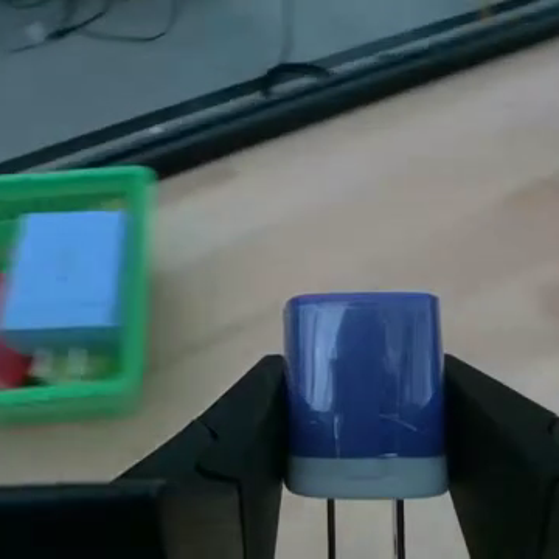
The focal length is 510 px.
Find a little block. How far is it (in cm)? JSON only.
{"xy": [362, 395], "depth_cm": 8.5}
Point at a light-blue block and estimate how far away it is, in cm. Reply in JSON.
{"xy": [62, 280], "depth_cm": 20.4}
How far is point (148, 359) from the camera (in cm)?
24.8
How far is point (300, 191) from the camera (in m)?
0.31
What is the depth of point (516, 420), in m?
0.07
